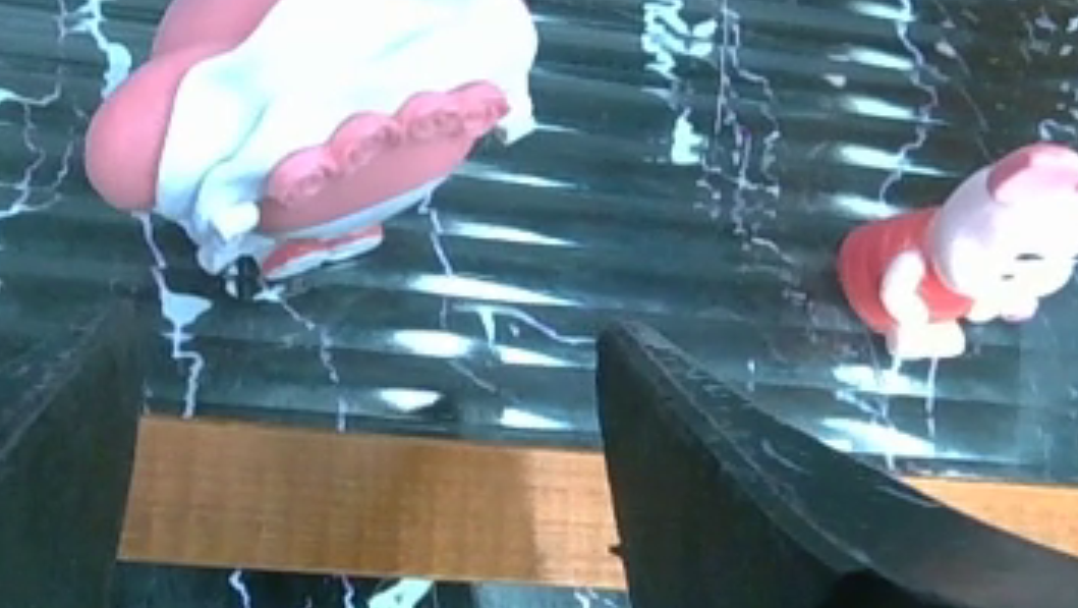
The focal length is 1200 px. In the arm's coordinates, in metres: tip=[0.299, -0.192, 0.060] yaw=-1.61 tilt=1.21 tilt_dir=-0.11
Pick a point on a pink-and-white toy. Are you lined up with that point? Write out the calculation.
Pink-and-white toy: at (306, 114)
Going straight down, the gripper lands at: (317, 415)
Gap right in the image ~ -0.012 m
Gap up in the image ~ 0.021 m
Image right, in the arm's axes = (cos(yaw), sin(yaw)) = (cos(-1.61), sin(-1.61)) = (-0.039, -0.999)
Image up, in the arm's axes = (-sin(yaw), cos(yaw)) = (0.999, -0.039)
Move = gap right * image right + gap up * image up = -0.012 * (-0.039, -0.999) + 0.021 * (0.999, -0.039) = (0.021, 0.011) m
Target = tip + move = (0.299, -0.192) + (0.021, 0.011) = (0.320, -0.181) m
Length of the move = sqrt(0.021**2 + 0.011**2) = 0.024 m
Lined up (within 0.02 m)? 0.024 >= 0.02, so no
